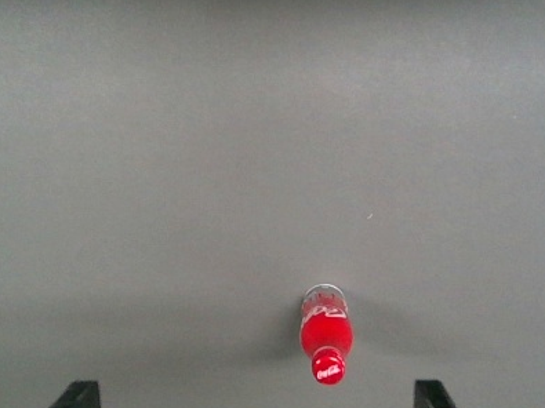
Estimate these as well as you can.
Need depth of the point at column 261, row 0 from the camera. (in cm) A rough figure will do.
The camera is 59cm from the point at column 261, row 0.
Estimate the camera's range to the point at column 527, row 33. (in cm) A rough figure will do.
It's about 58cm away.
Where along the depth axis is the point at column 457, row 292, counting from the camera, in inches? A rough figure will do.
I'd say 25in.
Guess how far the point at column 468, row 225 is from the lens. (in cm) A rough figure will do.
I'd estimate 62cm.
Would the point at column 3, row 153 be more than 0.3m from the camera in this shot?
Yes
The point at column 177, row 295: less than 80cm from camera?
Yes
